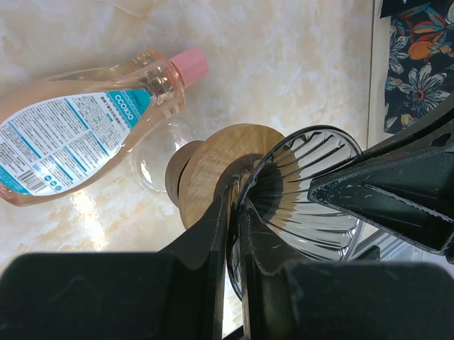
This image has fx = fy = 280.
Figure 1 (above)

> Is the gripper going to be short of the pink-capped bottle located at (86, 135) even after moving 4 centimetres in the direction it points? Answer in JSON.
{"answer": true}
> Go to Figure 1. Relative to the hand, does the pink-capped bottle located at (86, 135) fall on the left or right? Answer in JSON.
{"answer": "left"}
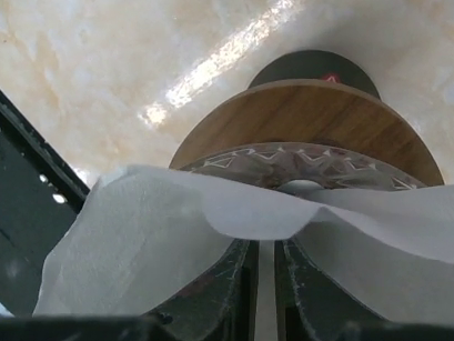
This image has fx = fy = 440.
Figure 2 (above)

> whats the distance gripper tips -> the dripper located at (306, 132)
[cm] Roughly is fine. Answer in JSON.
{"answer_cm": 4}
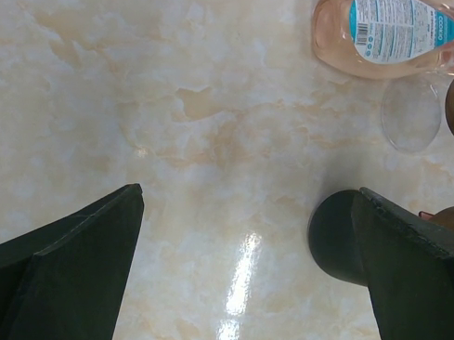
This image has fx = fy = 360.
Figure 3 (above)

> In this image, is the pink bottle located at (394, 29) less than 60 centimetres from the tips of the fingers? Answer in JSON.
{"answer": true}
